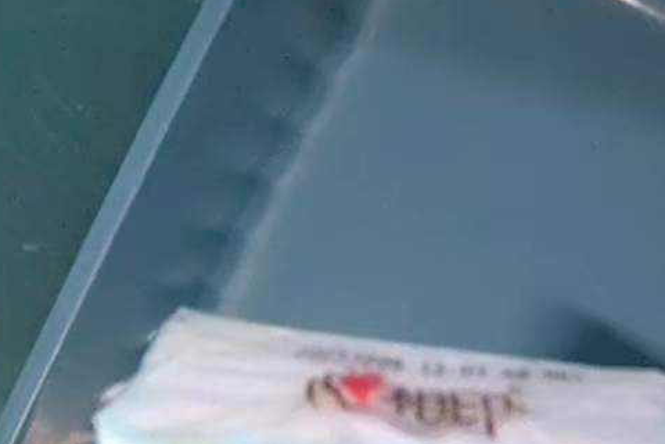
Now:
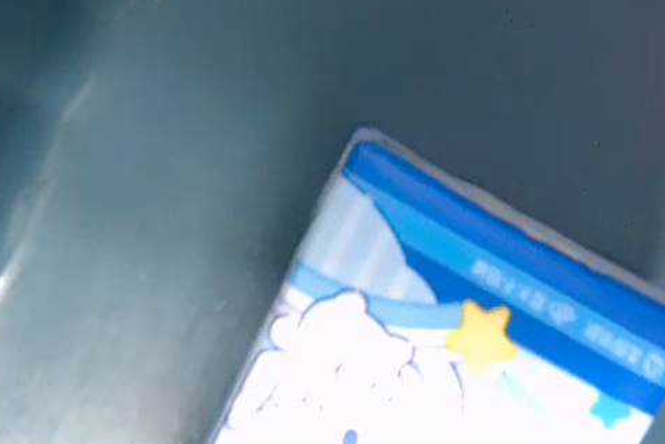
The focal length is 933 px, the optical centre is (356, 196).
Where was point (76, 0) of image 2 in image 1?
[262, 178]
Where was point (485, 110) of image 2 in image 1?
[497, 236]
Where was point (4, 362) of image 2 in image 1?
hidden
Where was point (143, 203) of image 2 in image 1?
[296, 293]
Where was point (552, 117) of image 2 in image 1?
[538, 239]
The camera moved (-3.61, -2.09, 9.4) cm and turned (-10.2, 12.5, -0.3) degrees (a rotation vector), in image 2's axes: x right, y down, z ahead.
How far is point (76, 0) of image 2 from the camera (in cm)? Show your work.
Match in image 1: (262, 178)
Lens distortion: small, but non-square pixels can throw off triangulation
Estimated depth ≈ 14.0 cm
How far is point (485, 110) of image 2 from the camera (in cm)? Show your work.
Match in image 1: (497, 236)
Lens distortion: small
With the camera's turn undone = (497, 236) rotated by (10.2, -12.5, 0.3) degrees = (292, 69)
Shift in x = 292 - 485 = -193 px
Pixels from centre = 292 - 356 = -64 px
Depth = (focal length · move right - pixels from centre · move ahead) / shift = (933 · (-3.61) - (-64) · 9.4) / (-193) = (-3368.13 - (-601.6)) / (-193) = -2766.53 / (-193) = 14.3 cm
